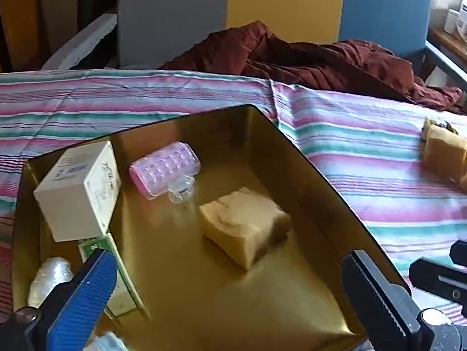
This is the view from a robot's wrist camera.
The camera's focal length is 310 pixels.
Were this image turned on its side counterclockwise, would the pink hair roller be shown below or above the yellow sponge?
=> below
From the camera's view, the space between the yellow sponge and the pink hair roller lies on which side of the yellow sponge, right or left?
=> left
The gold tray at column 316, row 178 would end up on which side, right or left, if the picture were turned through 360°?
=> right
